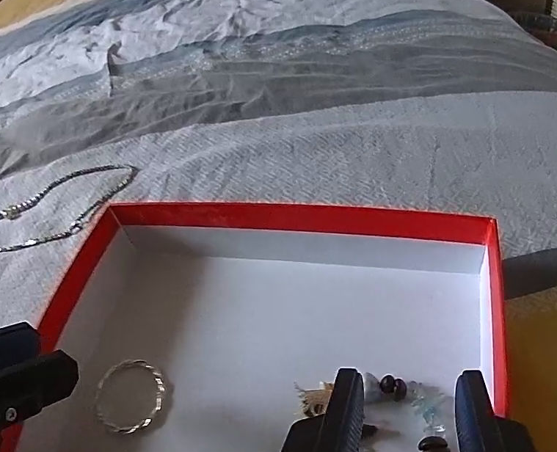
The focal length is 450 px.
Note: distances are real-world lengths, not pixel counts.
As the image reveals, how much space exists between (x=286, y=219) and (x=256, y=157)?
106 mm

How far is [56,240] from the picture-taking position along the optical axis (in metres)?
0.299

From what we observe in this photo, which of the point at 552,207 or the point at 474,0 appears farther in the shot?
the point at 474,0

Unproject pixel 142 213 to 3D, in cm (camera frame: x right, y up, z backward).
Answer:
(-7.6, 0.8, -24.3)

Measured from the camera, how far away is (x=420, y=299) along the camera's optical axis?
0.663ft

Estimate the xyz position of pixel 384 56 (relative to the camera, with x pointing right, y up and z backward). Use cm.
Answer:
(9.9, 17.3, -43.0)

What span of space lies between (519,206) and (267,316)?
6.14 inches

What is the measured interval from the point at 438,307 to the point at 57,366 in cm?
16.7

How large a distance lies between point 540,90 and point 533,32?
3.824 feet

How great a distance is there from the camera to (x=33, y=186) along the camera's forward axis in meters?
0.361

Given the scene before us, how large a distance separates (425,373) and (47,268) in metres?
0.245

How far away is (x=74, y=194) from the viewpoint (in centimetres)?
33.3

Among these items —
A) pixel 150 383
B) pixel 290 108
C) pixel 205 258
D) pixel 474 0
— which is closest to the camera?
pixel 150 383

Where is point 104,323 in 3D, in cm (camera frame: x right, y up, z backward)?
(-9.9, -5.0, -23.6)

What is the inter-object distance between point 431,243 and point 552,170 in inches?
5.07

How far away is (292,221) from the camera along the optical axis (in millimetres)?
216

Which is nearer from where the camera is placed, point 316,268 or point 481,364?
point 481,364

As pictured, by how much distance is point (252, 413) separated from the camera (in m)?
0.183

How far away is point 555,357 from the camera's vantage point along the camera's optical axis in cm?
16.3

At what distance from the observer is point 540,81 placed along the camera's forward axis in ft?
1.145

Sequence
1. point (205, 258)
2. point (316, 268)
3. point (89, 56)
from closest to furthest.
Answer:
point (316, 268) → point (205, 258) → point (89, 56)

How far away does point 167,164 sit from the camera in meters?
0.329

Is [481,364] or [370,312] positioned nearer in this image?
[481,364]
